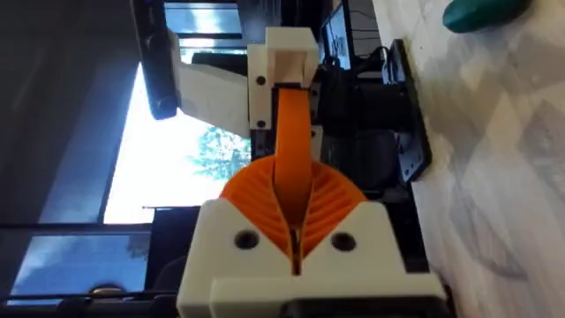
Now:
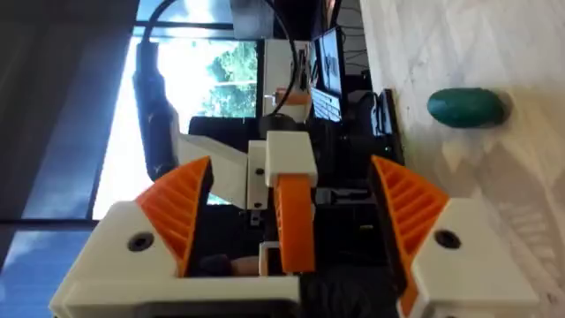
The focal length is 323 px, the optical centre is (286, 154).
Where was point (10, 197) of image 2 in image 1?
[26, 204]
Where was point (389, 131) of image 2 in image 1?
[402, 78]
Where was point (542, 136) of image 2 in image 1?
out of view
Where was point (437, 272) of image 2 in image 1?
on the gripper
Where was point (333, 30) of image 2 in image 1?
[340, 8]
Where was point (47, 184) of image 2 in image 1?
[61, 190]
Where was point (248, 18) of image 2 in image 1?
[256, 21]
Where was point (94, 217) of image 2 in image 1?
[105, 221]
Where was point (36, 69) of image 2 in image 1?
[53, 80]
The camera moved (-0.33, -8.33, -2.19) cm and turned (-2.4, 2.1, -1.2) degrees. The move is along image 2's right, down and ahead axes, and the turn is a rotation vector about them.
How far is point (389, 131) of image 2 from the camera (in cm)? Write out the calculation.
Match in image 1: (402, 78)
Lens distortion: small
With the camera's turn undone = (402, 78) rotated by (2.4, -2.1, 1.2) degrees = (392, 67)
Shift in y = 67 - 131 = -64 px
Pixels from centre = 67 - 154 = -87 px
Depth = (focal length * move down - pixels from centre * move ahead) / shift = (323 * (-8.33) - (-87) * (-2.19)) / (-64) = (-2690.59 - 190.53) / (-64) = -2881.12 / (-64) = 45.0 cm
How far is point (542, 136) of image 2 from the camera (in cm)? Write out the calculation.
Match in image 1: out of view, so can't triangulate
Depth ~ 21.1 cm
